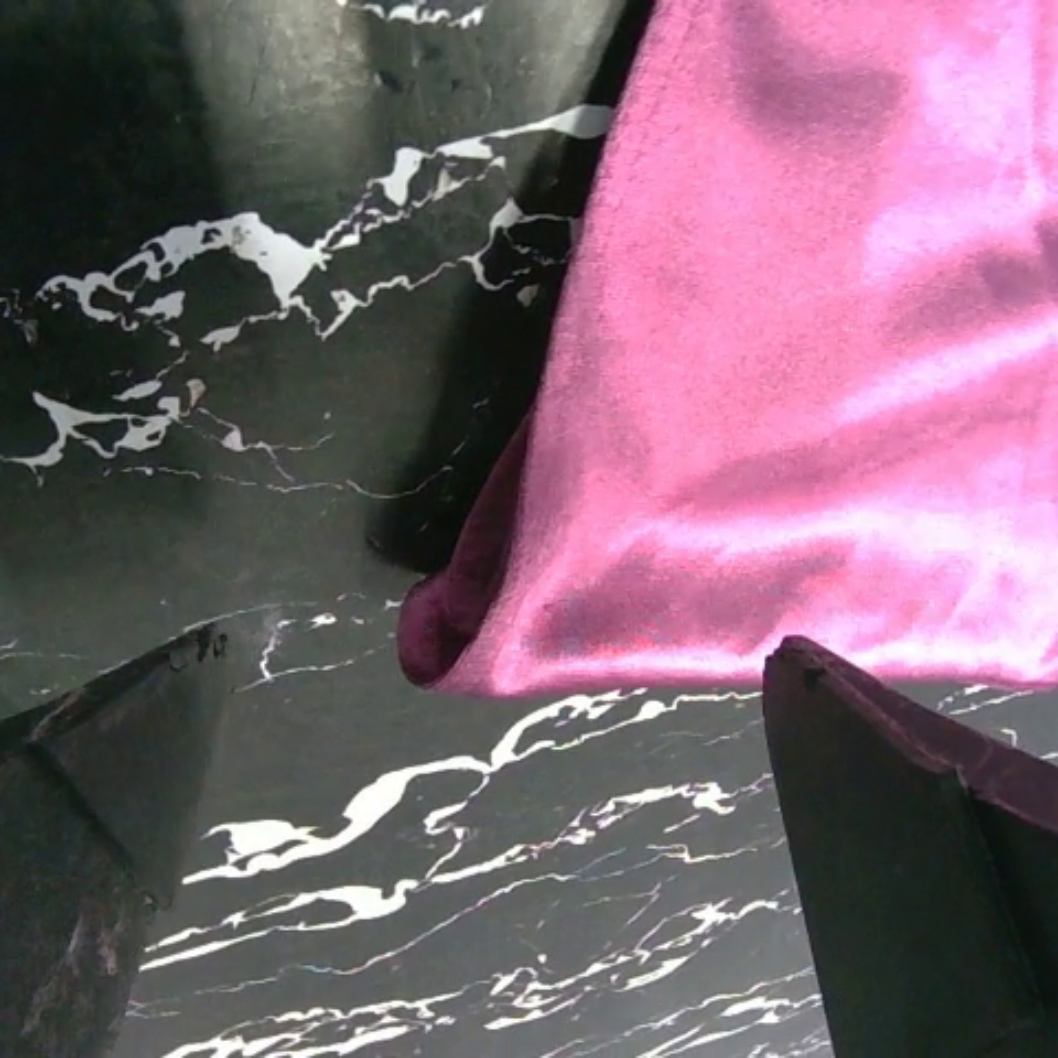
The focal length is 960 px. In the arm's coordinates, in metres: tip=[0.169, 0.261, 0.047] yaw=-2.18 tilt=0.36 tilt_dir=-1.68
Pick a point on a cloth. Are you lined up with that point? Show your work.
Cloth: at (1015, 309)
Where the gripper would land: (434, 521)
Error right in the image ~ 0.114 m
Error up in the image ~ 0.027 m
Image right, in the arm's axes = (cos(yaw), sin(yaw)) = (cos(-2.18), sin(-2.18)) = (-0.572, -0.820)
Image up, in the arm's axes = (-sin(yaw), cos(yaw)) = (0.820, -0.572)
Move = error right * image right + error up * image up = 0.114 * (-0.572, -0.820) + 0.027 * (0.820, -0.572) = (-0.043, -0.109) m
Goal = tip + move = (0.169, 0.261) + (-0.043, -0.109) = (0.126, 0.152) m
Distance to move = sqrt((-0.043)**2 + (-0.109)**2) = 0.117 m
Lined up (within 0.02 m)? 0.117 >= 0.02, so no
